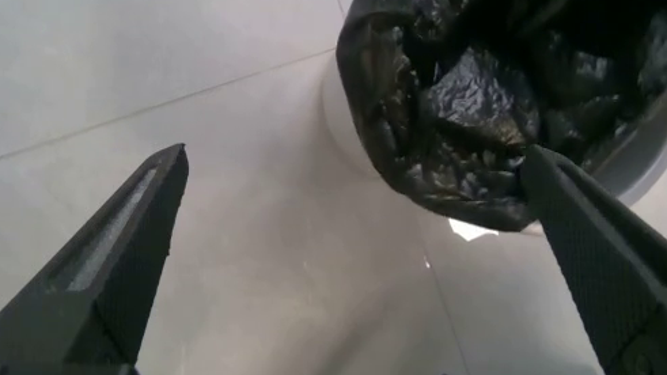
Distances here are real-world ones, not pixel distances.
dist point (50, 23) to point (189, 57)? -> 0.128m.
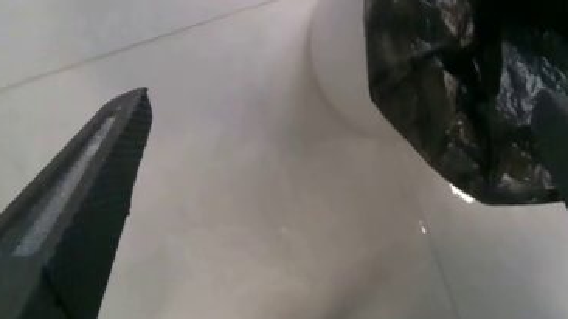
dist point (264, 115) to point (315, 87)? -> 0.060m.
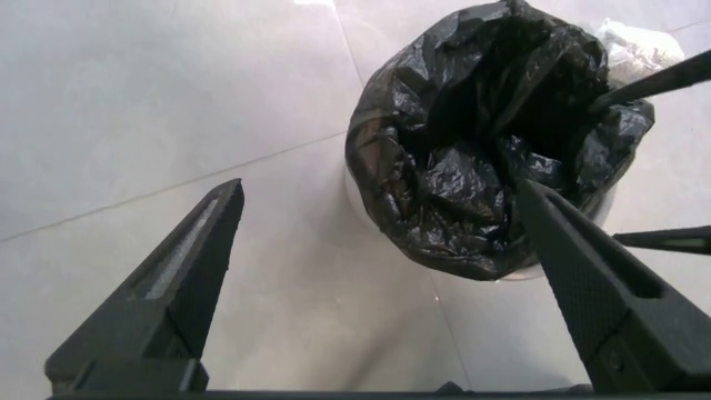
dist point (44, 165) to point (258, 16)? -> 0.323m.
